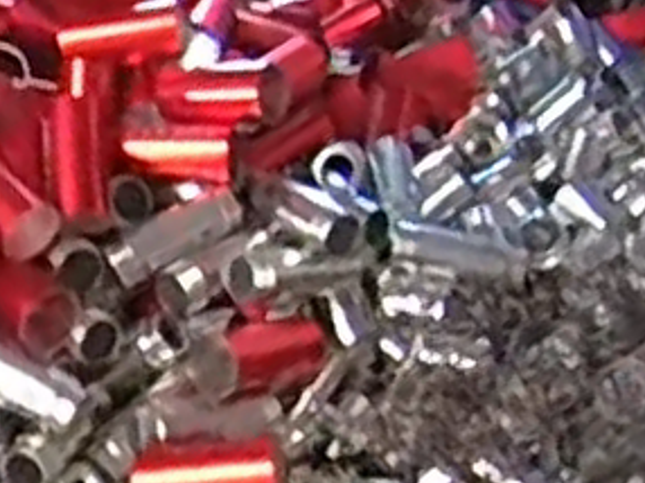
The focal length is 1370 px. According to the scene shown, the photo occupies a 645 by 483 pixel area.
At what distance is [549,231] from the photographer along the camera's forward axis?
2.520 feet

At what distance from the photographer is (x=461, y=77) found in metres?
0.866

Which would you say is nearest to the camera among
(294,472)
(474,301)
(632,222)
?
(294,472)

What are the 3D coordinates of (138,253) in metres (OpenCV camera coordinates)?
(-0.090, 0.006, 0.672)

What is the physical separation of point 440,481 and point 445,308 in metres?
0.101

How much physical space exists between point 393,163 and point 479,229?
0.061 m

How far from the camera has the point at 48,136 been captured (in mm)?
656

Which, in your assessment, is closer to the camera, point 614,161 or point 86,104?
point 86,104

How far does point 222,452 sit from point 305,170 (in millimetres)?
188

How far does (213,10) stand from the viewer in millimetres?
759

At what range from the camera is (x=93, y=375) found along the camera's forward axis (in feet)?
2.128

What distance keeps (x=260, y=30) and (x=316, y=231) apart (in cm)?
15.8

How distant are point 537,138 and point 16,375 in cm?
37.4

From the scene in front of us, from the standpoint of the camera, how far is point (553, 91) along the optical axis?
87.8 cm

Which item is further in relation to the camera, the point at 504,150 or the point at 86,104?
the point at 504,150

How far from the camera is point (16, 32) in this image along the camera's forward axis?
0.721 metres

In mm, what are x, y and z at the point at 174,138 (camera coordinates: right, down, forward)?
(-72, -50, 674)

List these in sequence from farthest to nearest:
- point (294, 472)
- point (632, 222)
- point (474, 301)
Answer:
point (632, 222)
point (474, 301)
point (294, 472)

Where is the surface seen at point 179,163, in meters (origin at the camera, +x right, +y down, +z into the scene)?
(-0.071, -0.038, 0.678)

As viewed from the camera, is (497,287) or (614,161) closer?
(497,287)

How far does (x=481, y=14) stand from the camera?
1013 millimetres

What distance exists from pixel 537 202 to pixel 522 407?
18.1 cm

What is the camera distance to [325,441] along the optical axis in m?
0.635
